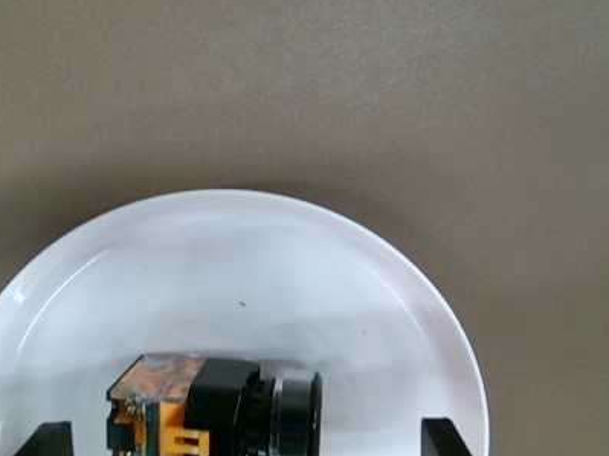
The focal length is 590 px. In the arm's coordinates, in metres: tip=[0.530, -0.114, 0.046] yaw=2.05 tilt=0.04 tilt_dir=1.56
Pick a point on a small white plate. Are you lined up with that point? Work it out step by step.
Small white plate: pixel (267, 278)
Where the gripper would land: (248, 388)
Error right in the picture ≈ 0.007 m
Error up in the picture ≈ 0.031 m
Picture right, in the arm's axes = (cos(yaw), sin(yaw)) = (cos(2.05), sin(2.05)) = (-0.461, 0.887)
Picture up, in the arm's axes = (-sin(yaw), cos(yaw)) = (-0.887, -0.461)
Move = error right × picture right + error up × picture up = 0.007 × (-0.461, 0.887) + 0.031 × (-0.887, -0.461) = (-0.031, -0.008) m
Goal = tip + move = (0.530, -0.114) + (-0.031, -0.008) = (0.499, -0.122) m
Distance to move = √((-0.031)² + (-0.008)²) = 0.032 m
Lined up (within 0.02 m)? 0.032 ≥ 0.02, so no
